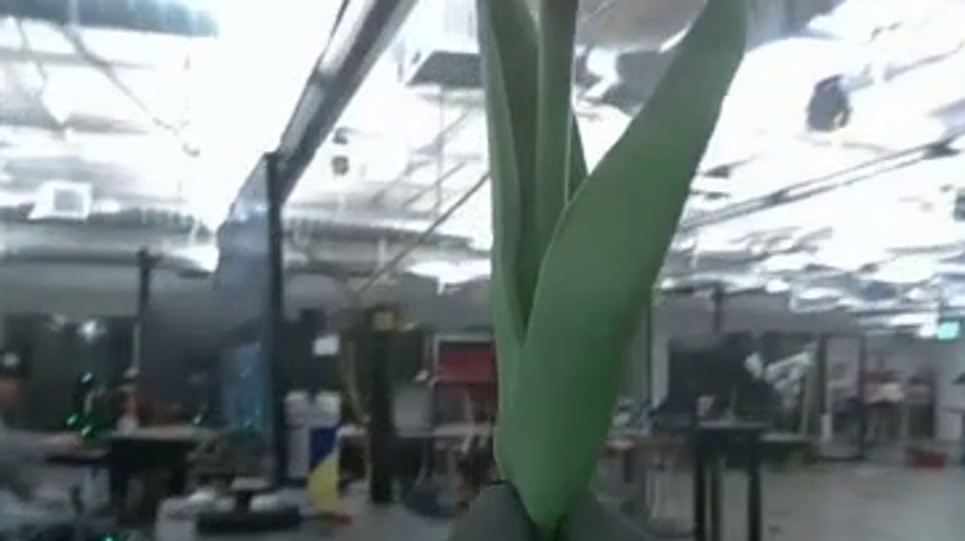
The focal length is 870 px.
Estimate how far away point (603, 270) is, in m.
0.10
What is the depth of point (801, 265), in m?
5.16
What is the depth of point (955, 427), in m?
5.14
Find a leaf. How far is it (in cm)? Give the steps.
Position in the image: (617, 230)
Endpoints: (564, 220), (664, 256)
Span in the image = sqrt((664 - 564)**2 + (256 - 220)**2) = 106 px
Physical span ~ 1.3 cm
Depth = focal length * physical span / span in the image = 870 * 1.3 / 106 = 10.7 cm
